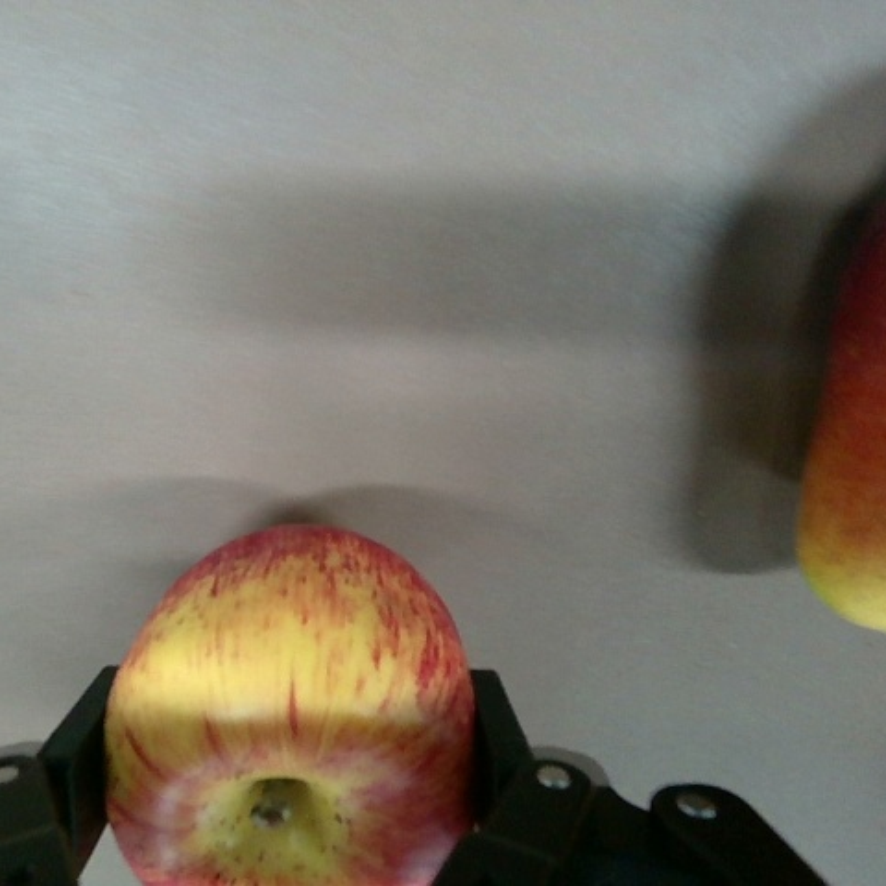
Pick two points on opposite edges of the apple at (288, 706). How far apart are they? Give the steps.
Actual size ~ 6.4 cm
Endpoints: (107, 706), (473, 706)
Size in the image = 473 - 107 = 366 px
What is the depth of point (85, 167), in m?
0.156
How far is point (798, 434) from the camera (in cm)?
17.8
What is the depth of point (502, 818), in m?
0.097
